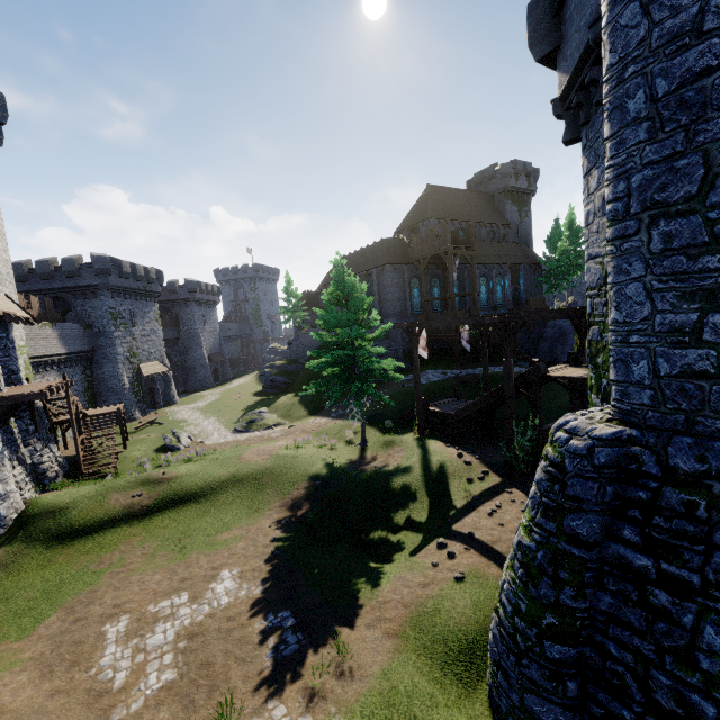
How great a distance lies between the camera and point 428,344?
36844 millimetres

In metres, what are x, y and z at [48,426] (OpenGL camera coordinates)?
(-19.41, -4.18, -22.47)

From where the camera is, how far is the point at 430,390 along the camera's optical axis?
28156 mm

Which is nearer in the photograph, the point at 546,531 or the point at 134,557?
the point at 546,531

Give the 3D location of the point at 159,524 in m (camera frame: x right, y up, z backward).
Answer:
(-8.82, -7.24, -15.80)

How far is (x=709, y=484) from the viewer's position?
14.6 ft

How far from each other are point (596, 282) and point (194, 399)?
48004 mm

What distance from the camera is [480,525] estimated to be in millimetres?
12109

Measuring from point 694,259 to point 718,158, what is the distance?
115 cm

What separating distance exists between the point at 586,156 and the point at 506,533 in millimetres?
11789

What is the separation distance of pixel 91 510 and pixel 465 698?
1666 cm

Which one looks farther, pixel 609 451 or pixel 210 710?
pixel 210 710

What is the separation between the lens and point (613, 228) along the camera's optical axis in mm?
5371

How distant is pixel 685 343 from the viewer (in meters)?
4.73

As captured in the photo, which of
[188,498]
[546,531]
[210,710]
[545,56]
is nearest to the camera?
[546,531]

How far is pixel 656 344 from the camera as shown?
5008mm

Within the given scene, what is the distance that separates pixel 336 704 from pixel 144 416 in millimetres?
40633

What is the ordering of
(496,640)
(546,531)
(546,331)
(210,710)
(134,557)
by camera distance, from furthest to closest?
(546,331)
(134,557)
(210,710)
(496,640)
(546,531)

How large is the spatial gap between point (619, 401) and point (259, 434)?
1042 inches

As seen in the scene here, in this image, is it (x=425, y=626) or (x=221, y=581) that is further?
(x=221, y=581)

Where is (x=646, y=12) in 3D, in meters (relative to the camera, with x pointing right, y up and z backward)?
(3.68, 4.46, -4.63)

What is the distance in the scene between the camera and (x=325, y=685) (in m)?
7.32

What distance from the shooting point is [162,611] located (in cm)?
1039
